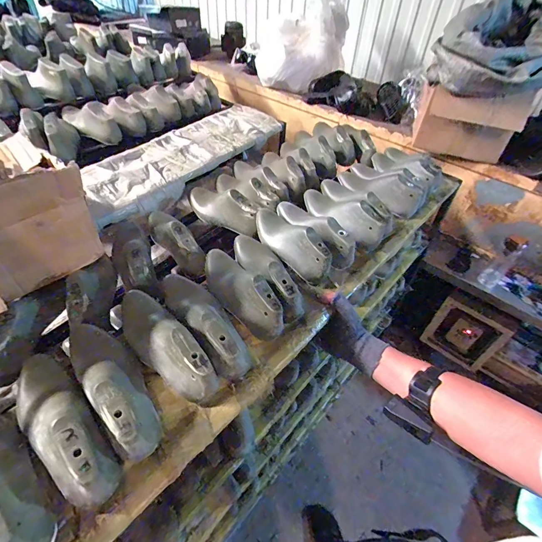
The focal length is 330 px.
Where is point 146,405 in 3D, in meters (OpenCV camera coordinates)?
(-0.163, 0.176, 0.428)

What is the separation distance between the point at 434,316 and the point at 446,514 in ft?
2.447

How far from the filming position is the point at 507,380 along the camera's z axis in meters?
1.468

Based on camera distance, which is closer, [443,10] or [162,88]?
[162,88]

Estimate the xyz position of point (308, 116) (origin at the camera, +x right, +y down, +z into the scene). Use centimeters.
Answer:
(17.2, -71.6, 151.4)

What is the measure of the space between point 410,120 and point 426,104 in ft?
0.667

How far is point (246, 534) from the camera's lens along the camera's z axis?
115.7 centimetres

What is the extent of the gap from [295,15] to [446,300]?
1939 millimetres

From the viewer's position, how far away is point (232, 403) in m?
0.462

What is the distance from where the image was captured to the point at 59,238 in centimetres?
57.3

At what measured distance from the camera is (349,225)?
743 mm

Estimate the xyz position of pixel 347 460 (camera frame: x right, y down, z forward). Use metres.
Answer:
(0.323, 0.795, 1.375)

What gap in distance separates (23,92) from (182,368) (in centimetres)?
122.3

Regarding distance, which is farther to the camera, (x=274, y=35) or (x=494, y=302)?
(x=274, y=35)

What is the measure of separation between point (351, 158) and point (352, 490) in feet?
4.185

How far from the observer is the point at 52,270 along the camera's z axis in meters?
0.592

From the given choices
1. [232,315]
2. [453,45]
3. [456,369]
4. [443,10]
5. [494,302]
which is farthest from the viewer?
[443,10]

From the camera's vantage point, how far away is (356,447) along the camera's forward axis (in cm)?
140.0

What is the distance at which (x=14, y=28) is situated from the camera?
5.466 feet

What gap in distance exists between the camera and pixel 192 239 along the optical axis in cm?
70.1

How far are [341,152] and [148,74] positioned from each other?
0.889 meters

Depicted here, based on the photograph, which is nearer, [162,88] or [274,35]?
[162,88]

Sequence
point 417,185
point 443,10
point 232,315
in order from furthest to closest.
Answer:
point 443,10
point 417,185
point 232,315
